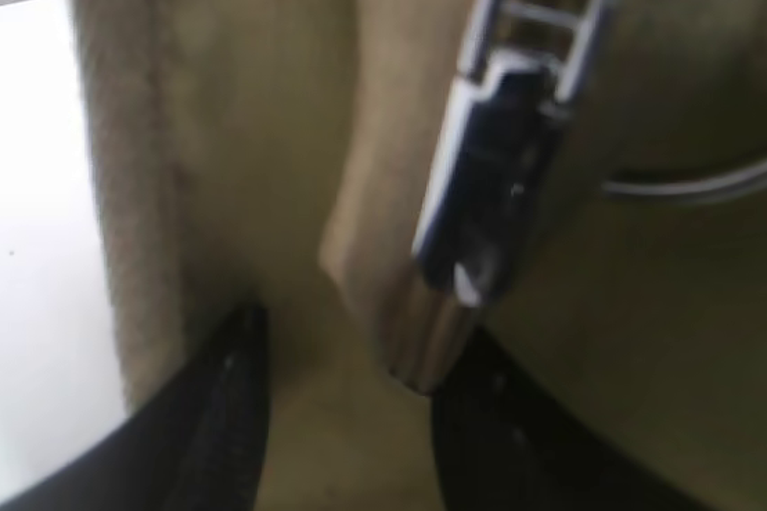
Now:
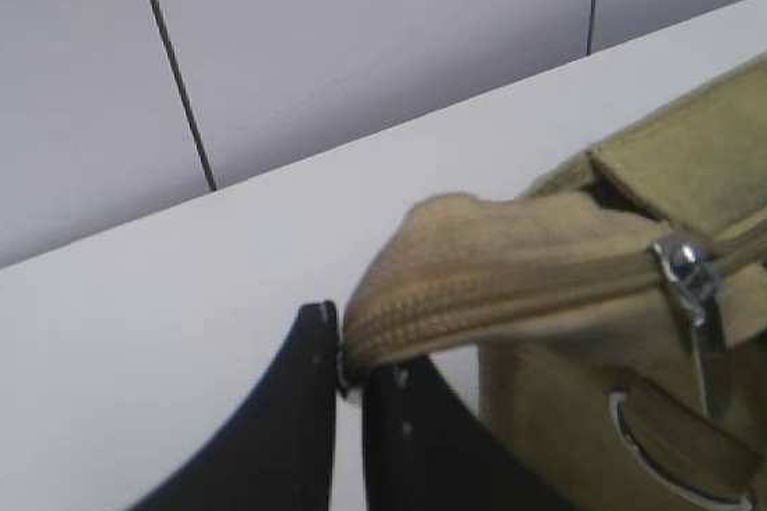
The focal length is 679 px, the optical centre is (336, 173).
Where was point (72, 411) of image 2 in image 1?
out of view
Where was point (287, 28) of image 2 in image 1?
out of view
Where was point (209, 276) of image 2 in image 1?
out of view
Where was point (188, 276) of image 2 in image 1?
out of view
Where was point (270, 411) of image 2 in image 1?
on the gripper
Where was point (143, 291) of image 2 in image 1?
out of view
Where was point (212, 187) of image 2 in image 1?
out of view
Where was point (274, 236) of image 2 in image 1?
out of view
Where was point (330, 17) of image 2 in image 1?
out of view
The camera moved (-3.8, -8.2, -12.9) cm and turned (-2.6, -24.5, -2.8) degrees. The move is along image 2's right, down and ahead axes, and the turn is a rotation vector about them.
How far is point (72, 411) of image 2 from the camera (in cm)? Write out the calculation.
Match in image 1: out of view, so can't triangulate
Depth by eye ~ 36.3 cm
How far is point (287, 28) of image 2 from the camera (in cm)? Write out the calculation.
Match in image 1: out of view, so can't triangulate
Depth by eye ~ 49.1 cm
